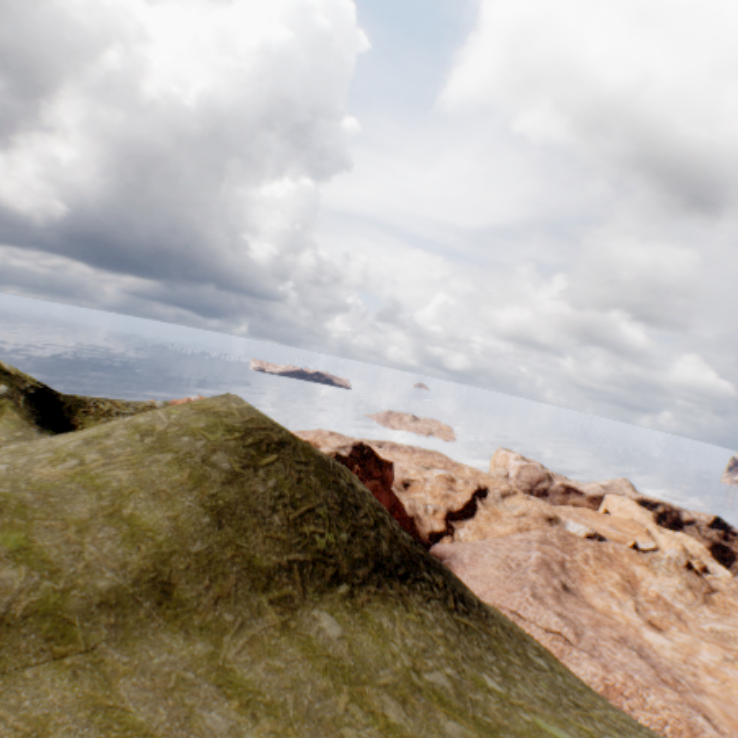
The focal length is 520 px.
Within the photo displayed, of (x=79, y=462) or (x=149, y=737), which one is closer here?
(x=149, y=737)

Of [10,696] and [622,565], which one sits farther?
[622,565]

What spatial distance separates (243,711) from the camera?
42.2ft

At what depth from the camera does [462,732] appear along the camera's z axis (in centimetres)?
1549

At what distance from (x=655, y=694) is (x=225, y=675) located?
2375 cm

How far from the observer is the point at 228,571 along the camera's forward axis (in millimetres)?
17096

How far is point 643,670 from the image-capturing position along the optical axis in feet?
98.0

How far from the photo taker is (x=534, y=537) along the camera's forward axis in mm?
50604

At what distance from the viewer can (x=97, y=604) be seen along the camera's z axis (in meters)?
14.2

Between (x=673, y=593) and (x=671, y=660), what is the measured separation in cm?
1812

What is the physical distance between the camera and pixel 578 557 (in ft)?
160

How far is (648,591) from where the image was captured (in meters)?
47.1

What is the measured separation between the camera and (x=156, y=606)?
14988 millimetres

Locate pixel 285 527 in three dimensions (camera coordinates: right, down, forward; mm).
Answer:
(-3209, 6056, 20057)

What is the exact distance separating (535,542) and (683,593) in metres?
13.5

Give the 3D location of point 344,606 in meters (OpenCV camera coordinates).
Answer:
(-0.91, 8.26, 18.63)

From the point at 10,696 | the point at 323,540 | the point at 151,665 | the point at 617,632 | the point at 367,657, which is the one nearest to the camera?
the point at 10,696

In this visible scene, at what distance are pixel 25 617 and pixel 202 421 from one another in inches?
456

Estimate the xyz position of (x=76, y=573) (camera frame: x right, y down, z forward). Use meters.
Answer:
(-8.28, 5.80, 14.75)

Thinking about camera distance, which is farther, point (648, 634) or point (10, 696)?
point (648, 634)

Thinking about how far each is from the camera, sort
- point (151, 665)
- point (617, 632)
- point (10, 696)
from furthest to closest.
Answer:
point (617, 632)
point (151, 665)
point (10, 696)

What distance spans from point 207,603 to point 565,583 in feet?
113

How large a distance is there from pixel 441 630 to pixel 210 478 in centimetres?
1073
